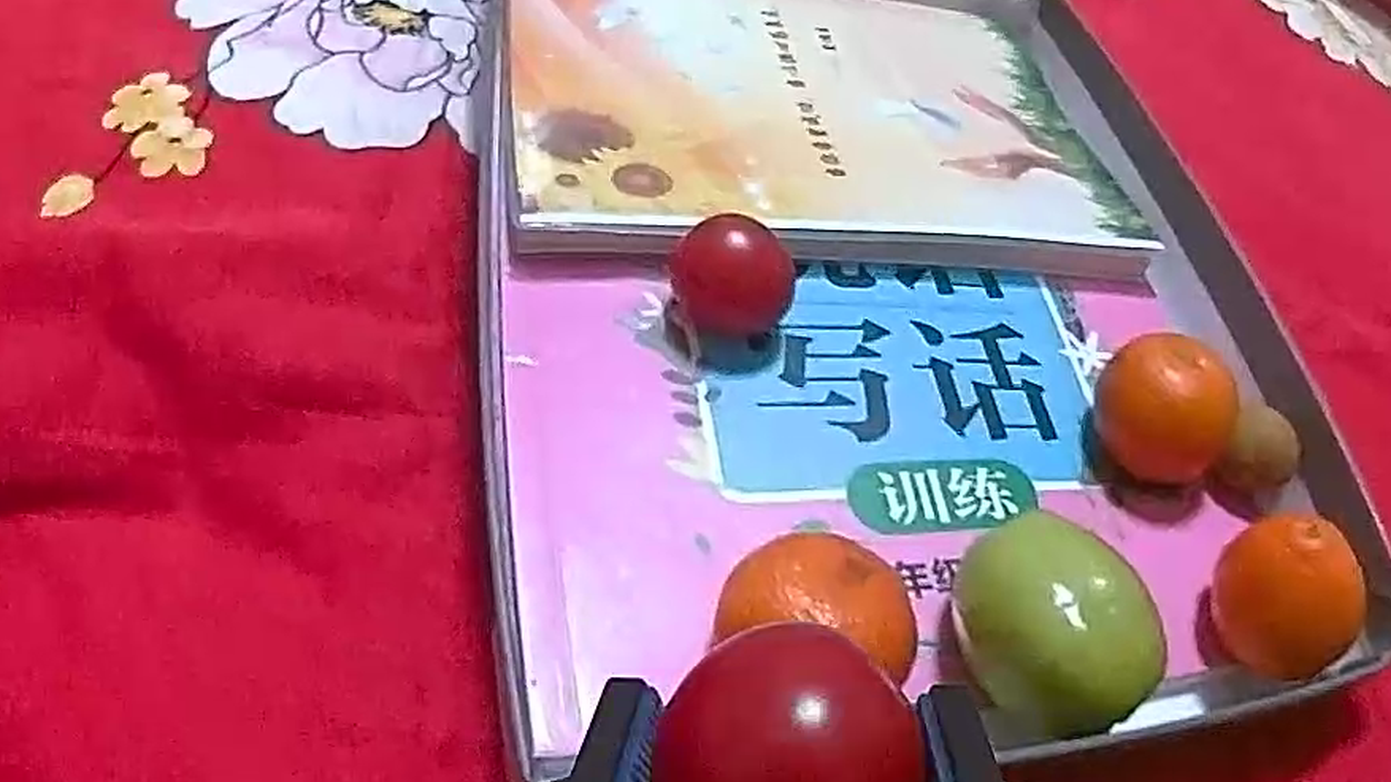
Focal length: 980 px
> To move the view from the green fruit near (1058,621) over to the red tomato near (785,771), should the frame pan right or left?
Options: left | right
left
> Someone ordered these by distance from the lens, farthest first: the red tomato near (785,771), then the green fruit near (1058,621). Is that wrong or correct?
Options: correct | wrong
wrong
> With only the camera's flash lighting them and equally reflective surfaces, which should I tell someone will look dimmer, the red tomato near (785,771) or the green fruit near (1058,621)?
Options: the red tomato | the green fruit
the green fruit
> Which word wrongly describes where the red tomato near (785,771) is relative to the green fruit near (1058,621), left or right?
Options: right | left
right
